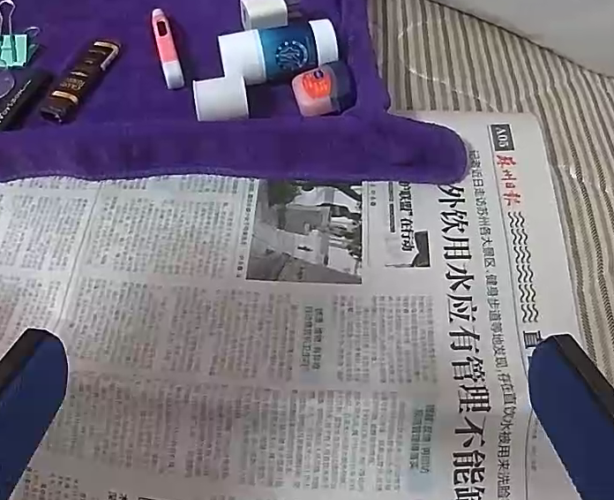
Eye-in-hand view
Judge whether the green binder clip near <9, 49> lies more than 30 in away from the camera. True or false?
false
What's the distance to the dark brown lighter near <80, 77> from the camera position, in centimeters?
~34.5 cm
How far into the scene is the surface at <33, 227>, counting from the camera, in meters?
~0.302 m
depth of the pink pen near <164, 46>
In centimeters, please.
~35.2 cm
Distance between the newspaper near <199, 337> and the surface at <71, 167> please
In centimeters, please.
~13.7 cm
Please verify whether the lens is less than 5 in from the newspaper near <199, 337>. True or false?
false
